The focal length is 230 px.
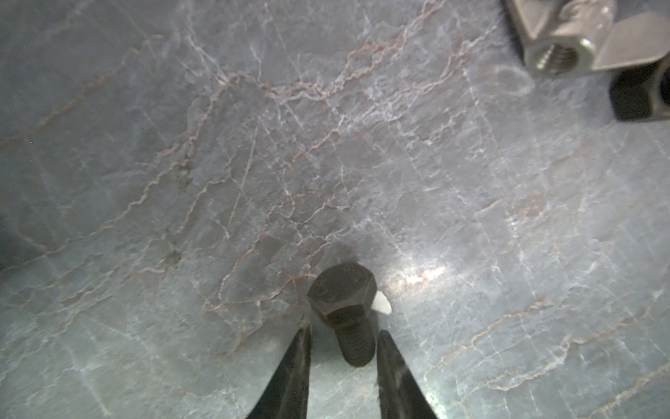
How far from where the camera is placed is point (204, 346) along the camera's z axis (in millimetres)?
95

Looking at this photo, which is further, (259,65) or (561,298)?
(561,298)

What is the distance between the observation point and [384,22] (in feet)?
0.27

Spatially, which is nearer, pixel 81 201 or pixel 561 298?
pixel 81 201

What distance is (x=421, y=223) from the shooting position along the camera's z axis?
94 millimetres

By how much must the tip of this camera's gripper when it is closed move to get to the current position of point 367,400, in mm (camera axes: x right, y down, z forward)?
(12, 31, 11)

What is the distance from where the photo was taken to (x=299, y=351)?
0.08 meters

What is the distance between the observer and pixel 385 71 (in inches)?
3.32

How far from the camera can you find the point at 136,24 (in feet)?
0.25

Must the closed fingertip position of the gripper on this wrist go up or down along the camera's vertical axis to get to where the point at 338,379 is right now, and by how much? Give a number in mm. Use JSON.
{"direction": "down", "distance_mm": 20}

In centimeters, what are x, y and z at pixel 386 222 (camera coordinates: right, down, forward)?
(1.7, 0.6, 9.3)

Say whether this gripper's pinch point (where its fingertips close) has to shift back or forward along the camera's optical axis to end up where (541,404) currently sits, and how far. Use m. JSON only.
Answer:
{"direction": "forward", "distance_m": 0.019}

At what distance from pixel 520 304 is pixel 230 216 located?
12.7 centimetres

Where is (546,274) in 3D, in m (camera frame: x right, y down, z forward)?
(0.089, 0.028, 0.102)

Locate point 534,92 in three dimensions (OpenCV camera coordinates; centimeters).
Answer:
(7.4, -4.1, 9.0)

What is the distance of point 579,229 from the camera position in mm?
100

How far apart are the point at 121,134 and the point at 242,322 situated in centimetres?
7.8

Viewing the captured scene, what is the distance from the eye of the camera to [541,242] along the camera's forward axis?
100 millimetres

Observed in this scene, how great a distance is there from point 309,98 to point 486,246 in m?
0.09

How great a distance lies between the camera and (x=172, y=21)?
0.08 meters

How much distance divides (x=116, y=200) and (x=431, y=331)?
133mm

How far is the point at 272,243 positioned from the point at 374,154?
0.166 ft

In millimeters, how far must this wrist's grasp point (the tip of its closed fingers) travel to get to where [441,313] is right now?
45

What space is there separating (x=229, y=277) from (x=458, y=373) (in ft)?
0.36
